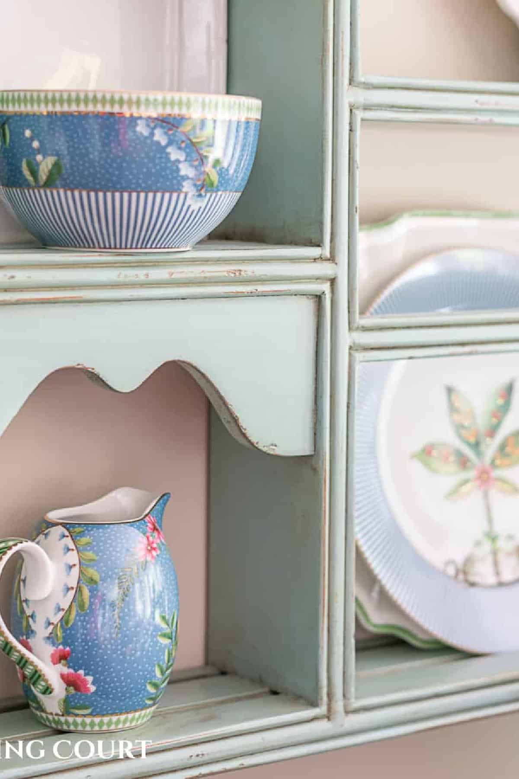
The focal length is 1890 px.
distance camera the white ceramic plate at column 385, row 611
1264 mm
